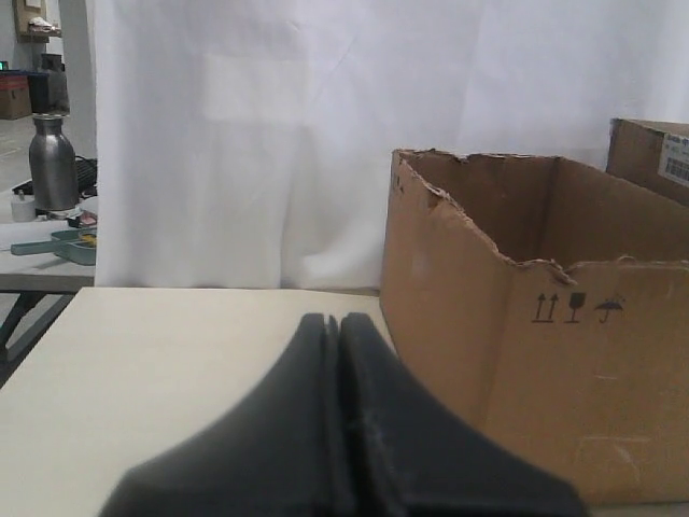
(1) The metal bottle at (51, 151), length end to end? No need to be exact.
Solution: 0.17 meters
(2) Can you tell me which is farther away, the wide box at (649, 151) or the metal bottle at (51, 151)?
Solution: the metal bottle
